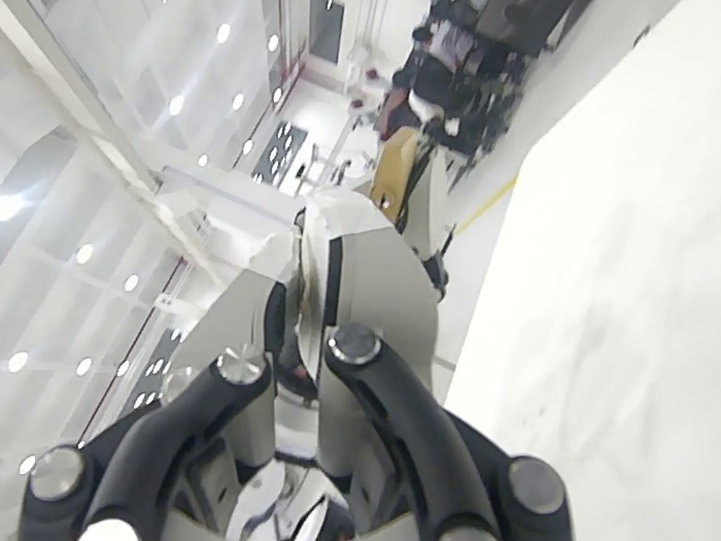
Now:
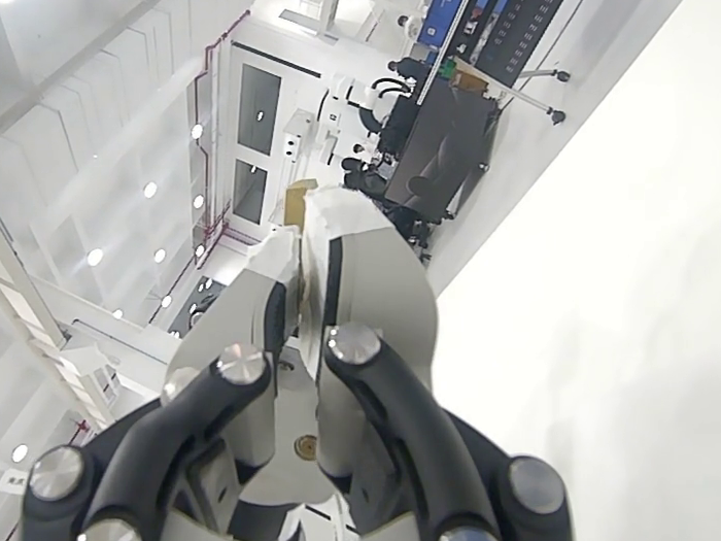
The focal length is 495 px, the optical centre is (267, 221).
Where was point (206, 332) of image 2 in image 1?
moved
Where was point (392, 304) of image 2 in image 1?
moved
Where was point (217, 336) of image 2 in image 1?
moved
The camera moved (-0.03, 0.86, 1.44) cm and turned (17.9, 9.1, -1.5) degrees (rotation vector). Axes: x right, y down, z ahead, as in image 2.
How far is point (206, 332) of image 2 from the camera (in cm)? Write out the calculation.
Same point in image 1: it moved, so can't triangulate
Depth ≈ 11.2 cm
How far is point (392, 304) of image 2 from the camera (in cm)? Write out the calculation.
Same point in image 1: it moved, so can't triangulate
Depth ≈ 11.5 cm
